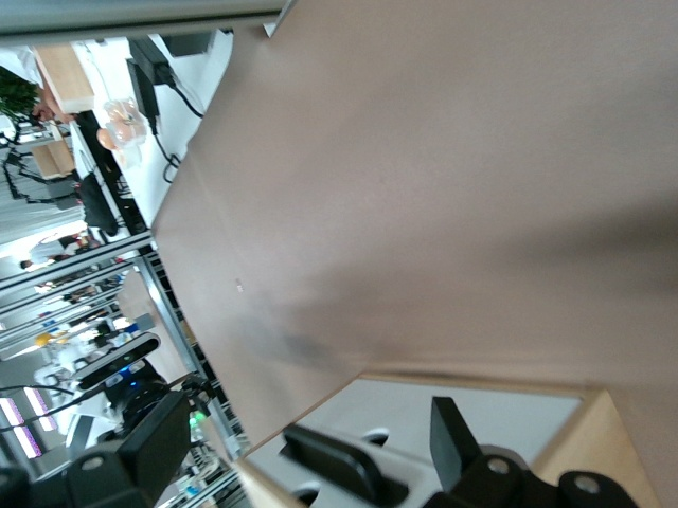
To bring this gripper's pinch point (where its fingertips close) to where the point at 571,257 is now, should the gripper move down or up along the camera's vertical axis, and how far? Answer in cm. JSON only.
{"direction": "up", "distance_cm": 5.8}

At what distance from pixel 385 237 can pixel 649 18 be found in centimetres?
27.1

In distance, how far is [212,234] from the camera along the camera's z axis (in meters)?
0.88

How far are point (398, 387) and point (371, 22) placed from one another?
0.38 metres

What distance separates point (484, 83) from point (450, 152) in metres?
0.06

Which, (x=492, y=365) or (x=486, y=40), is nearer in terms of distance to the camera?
(x=486, y=40)

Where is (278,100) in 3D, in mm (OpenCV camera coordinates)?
(-76, -187, 489)

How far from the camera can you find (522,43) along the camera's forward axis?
253 mm

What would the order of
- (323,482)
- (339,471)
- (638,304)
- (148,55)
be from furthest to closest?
(148,55) > (323,482) > (339,471) > (638,304)

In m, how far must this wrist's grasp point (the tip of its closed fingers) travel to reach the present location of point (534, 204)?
0.21

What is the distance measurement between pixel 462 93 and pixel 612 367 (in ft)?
0.73

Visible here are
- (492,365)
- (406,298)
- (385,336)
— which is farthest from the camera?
(385,336)

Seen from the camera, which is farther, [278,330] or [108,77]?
[108,77]

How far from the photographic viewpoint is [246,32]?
19.26 inches

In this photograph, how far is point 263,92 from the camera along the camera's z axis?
1.669 ft

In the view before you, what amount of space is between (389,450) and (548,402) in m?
0.14

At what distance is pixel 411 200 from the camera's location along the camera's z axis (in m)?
0.38

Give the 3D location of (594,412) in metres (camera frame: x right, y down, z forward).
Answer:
(0.177, 0.109, 0.283)

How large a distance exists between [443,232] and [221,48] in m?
0.41

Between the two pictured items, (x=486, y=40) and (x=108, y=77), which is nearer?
(x=486, y=40)

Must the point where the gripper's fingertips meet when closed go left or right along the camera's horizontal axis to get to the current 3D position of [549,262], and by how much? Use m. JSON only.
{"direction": "right", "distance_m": 0.161}

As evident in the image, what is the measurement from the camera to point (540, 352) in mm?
330

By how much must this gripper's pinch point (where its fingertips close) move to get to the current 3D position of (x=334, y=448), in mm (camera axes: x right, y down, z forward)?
(5, 96, 167)

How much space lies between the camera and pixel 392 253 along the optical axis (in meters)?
0.43

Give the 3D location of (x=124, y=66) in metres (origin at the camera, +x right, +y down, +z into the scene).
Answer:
(-0.493, -0.431, 0.922)

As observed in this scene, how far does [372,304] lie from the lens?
1.637 feet

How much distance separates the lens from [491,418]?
0.33 metres
